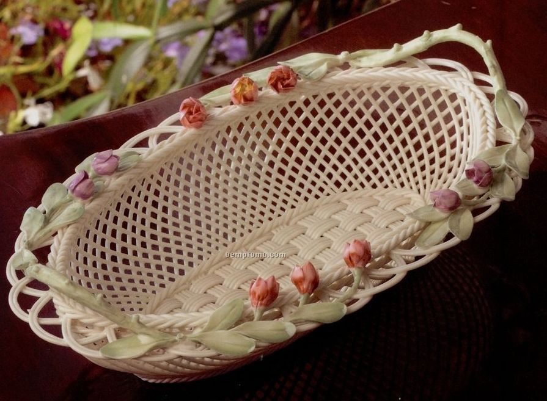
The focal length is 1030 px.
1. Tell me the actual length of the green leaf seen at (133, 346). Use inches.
Approximately 1.2 inches.
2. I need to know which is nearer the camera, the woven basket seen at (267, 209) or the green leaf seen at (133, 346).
The green leaf.
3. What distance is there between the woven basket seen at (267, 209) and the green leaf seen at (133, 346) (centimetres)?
Approximately 16.6 centimetres.
